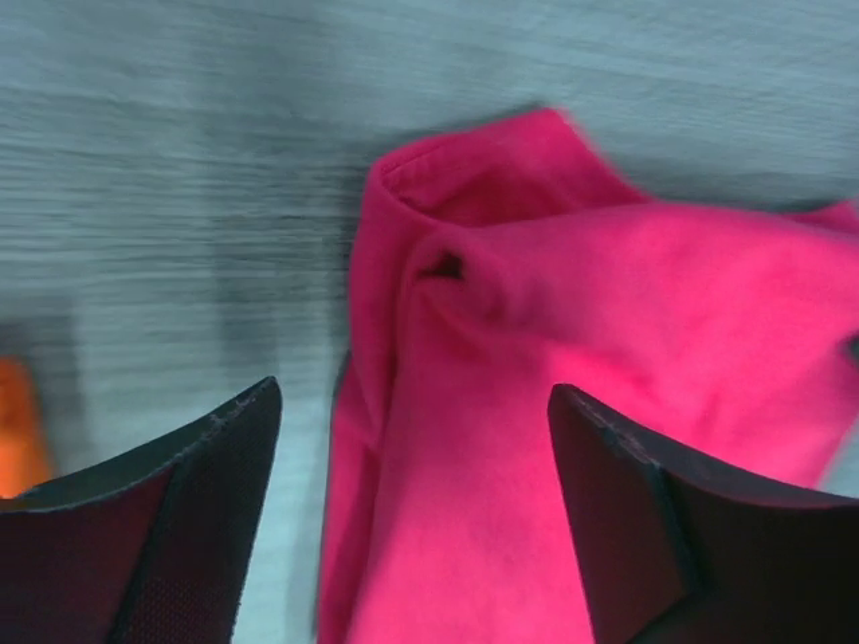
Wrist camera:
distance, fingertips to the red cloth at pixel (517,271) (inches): 1.7
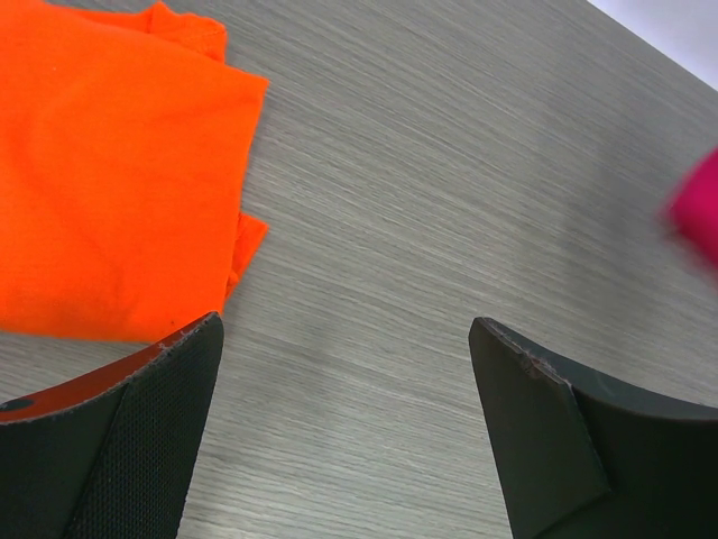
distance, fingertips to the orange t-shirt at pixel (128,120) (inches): 7.0
